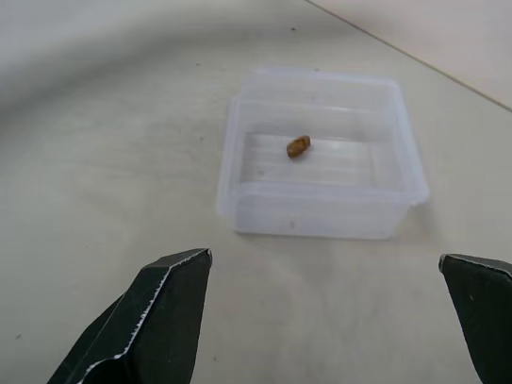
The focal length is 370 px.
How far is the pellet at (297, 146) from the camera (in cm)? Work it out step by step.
Real size ≈ 2.1 cm
Edge pixels: (288, 156), (309, 135)
Size in pixels = √((309 − 288)² + (156 − 135)²) = 30 px
Depth = focal length × real size / size in pixels = 370 × 2.1 / 30 = 25.9 cm
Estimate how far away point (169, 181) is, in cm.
22.8
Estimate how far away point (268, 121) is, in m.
0.269
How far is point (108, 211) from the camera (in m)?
0.211
